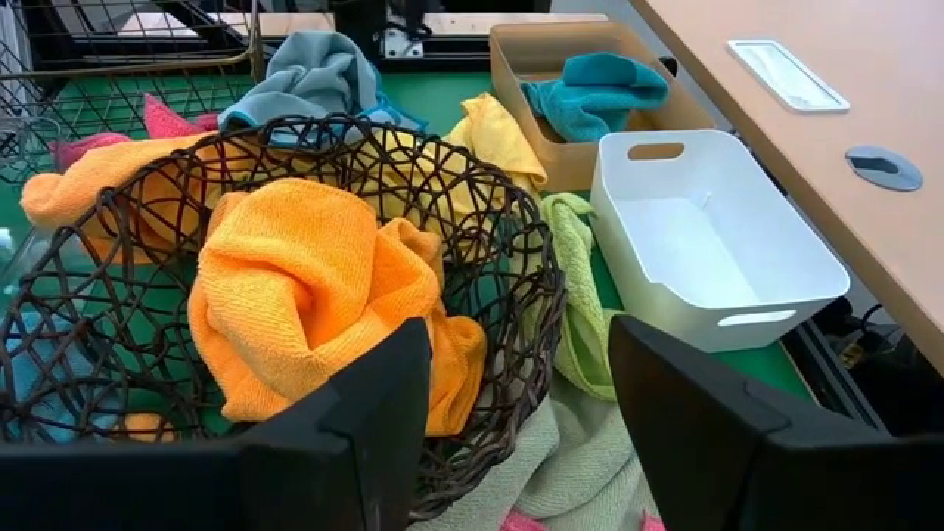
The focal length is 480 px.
which way would the soft light blue microfiber towel at 53,410 have to go, left or right, to be in the middle of the frame horizontally? right
To get to the soft light blue microfiber towel at 53,410, what vertical direction in the photo does the cloth at 303,294 need to move in? down
Which direction, right or left, gets the cloth at 303,294 over to the soft light blue microfiber towel at 53,410? left
